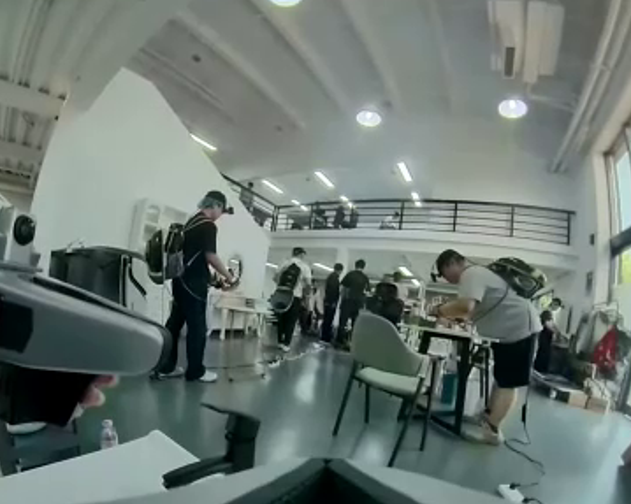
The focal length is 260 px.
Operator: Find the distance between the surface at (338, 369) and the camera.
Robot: Around 309.6 cm
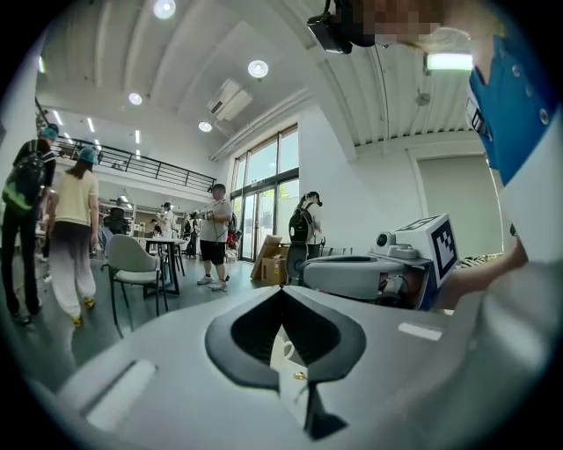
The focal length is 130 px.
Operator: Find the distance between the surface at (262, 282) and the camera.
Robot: Around 240.4 cm
